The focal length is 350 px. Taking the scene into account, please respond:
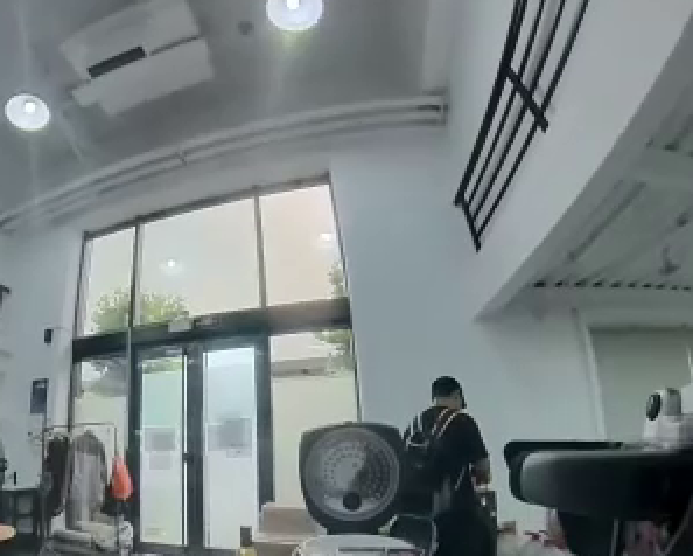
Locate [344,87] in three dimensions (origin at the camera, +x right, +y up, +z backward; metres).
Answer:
(0.082, 2.341, -4.557)

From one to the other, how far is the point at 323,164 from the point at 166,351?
293.7cm

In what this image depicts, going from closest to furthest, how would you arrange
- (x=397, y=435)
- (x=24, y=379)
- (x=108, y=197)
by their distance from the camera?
(x=397, y=435), (x=24, y=379), (x=108, y=197)

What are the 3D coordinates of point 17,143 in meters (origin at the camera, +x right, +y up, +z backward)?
(-4.293, 2.372, -3.759)

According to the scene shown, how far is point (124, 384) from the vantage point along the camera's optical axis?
3399 mm

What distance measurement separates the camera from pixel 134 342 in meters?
3.61

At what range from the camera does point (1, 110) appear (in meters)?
3.31

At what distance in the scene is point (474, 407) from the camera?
319.6cm

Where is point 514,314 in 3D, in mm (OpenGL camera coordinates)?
(1645, -276, -3615)

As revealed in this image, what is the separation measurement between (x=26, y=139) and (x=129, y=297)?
2.90 meters

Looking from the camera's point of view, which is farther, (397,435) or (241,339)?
(241,339)

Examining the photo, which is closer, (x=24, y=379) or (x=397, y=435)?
(x=397, y=435)

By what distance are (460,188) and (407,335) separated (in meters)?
1.65

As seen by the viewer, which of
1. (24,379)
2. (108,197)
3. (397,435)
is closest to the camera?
(397,435)

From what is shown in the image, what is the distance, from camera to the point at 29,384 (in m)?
3.05

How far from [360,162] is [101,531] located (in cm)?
521.2

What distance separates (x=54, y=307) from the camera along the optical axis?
3560 mm

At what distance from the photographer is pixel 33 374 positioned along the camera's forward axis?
3111 mm

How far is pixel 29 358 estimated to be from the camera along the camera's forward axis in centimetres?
321.2

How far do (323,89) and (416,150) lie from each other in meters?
1.33

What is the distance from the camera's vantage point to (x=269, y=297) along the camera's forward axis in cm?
393.9

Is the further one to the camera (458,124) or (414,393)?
(458,124)

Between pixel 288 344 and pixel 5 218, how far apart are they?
4591 millimetres
